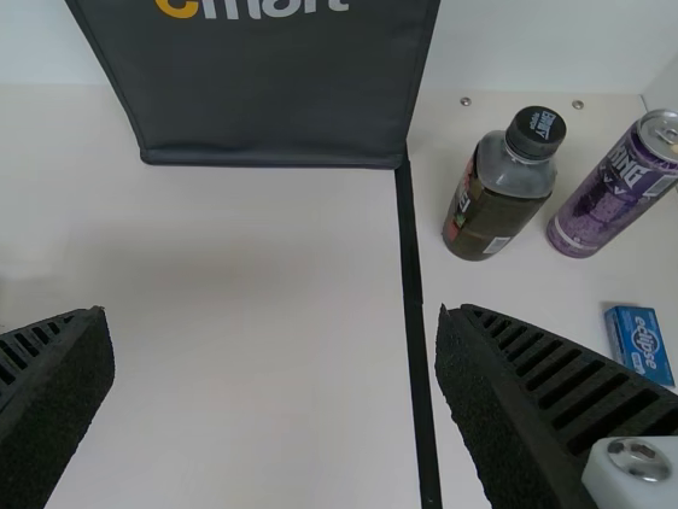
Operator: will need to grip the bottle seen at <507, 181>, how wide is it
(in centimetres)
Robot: 6.9
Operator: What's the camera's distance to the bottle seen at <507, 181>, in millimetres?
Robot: 383
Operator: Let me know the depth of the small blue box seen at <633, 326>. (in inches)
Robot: 17.5
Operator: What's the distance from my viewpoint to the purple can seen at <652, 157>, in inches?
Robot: 14.4
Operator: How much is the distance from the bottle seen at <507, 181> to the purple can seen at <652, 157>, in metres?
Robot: 0.110
